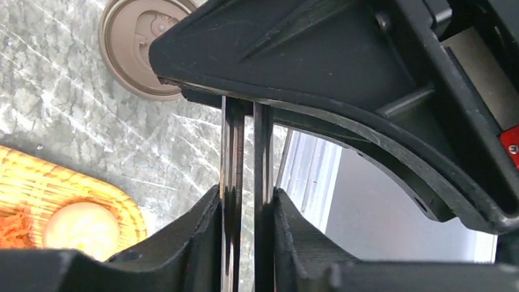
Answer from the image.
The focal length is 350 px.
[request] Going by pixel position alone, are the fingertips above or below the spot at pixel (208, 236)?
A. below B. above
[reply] B.
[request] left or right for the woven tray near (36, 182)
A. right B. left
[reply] B.
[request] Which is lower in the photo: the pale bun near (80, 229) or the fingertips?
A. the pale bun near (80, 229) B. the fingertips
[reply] A.
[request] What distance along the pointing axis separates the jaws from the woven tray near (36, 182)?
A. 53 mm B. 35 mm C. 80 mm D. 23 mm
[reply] C.
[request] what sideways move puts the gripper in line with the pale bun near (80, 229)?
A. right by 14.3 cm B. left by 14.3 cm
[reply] B.
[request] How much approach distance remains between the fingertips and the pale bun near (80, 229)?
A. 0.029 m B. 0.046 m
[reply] B.
